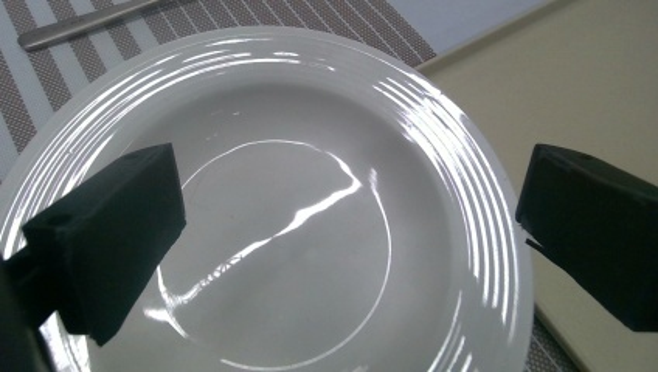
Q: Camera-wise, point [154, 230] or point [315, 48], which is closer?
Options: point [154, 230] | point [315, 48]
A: point [154, 230]
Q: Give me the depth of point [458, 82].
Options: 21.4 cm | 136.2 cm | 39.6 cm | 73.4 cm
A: 21.4 cm
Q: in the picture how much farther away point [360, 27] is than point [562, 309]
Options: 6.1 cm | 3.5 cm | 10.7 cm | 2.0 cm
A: 6.1 cm
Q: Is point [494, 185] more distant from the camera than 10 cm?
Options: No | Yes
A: Yes
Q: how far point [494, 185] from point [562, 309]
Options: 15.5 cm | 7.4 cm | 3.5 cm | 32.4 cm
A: 7.4 cm
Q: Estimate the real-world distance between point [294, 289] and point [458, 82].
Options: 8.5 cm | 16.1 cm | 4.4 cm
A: 16.1 cm
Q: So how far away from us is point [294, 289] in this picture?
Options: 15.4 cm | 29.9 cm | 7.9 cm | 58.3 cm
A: 15.4 cm
